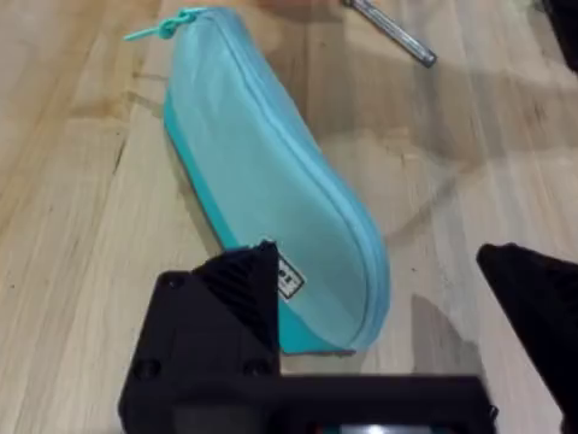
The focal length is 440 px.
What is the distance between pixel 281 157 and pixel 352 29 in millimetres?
252

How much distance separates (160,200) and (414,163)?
19.2cm

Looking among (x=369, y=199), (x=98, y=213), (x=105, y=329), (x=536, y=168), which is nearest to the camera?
(x=105, y=329)

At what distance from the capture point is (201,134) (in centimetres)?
26.9

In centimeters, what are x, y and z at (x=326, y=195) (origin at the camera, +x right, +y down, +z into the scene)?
(1.8, -1.0, 20.9)

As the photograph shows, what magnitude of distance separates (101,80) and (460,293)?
313 millimetres

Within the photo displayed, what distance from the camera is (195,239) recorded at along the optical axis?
28.9cm

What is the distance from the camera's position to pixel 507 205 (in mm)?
330

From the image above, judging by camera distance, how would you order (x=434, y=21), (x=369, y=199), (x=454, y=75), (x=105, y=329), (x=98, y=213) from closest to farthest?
(x=105, y=329) < (x=98, y=213) < (x=369, y=199) < (x=454, y=75) < (x=434, y=21)

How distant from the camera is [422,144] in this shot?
351mm

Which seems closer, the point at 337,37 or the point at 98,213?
the point at 98,213

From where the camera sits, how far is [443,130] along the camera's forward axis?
0.360 m

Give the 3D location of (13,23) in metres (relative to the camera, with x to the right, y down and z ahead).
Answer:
(-0.234, -0.164, 0.370)

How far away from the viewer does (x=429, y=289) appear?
0.949ft

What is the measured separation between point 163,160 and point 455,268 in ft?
0.717

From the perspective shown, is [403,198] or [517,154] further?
[517,154]

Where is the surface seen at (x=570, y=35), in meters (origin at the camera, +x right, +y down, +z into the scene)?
(0.266, -0.171, 0.421)

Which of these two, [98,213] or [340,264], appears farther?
[98,213]

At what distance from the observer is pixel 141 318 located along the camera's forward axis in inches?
10.23

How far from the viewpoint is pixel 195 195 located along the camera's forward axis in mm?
305

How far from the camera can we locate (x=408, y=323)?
10.89 inches
